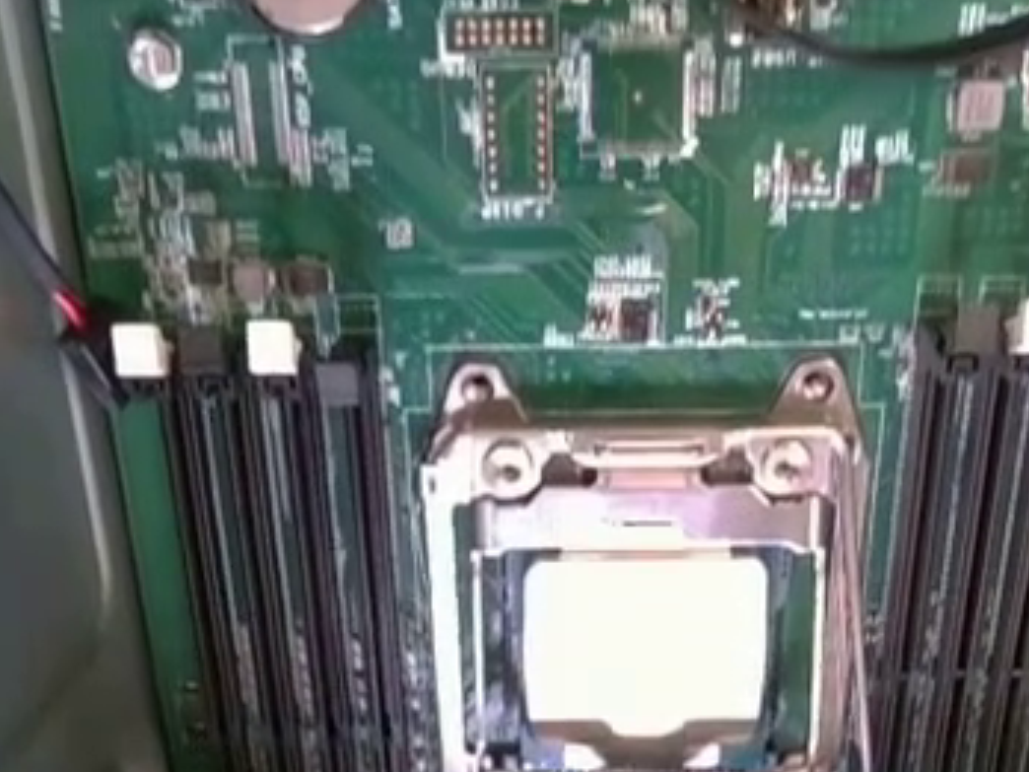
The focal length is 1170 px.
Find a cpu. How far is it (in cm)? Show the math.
Position in the image: (643, 643)
Opposite edges: (521, 644), (767, 644)
Size in pixels = 767 - 521 = 246 px
Actual size: about 4.3 cm
Depth = focal length * actual size / size in pixels = 1170 * 4.3 / 246 = 20.5 cm
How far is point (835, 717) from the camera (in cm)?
21.7
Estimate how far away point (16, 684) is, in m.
0.171
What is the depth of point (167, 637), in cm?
21.4
